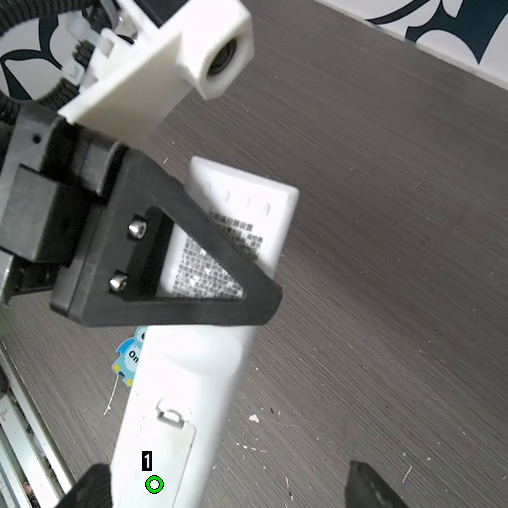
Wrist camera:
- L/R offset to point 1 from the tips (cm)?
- left: 3.3 cm
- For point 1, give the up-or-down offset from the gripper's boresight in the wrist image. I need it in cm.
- down: 6.0 cm
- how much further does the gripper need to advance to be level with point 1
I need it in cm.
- about 4.1 cm
